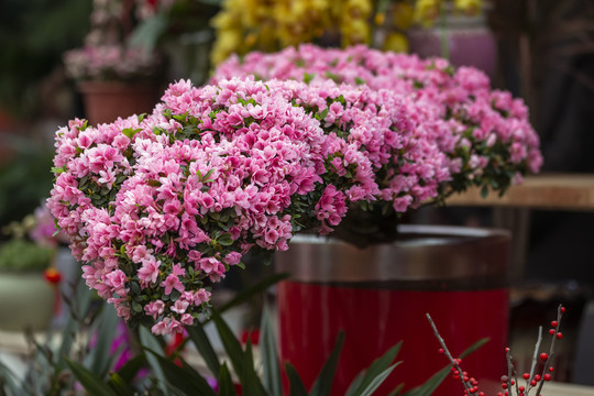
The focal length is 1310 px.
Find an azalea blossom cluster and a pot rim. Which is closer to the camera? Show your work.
Azalea blossom cluster: pixel (229, 184), depth ≈ 134.2 cm
Pot rim: pixel (405, 260), depth ≈ 171.5 cm
Compare the depths: 134.2 < 171.5
Closer: azalea blossom cluster
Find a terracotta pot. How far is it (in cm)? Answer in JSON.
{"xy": [117, 99], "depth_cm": 293.8}
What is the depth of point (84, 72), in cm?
295.4
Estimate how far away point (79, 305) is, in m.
1.912
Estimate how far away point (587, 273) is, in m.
2.671
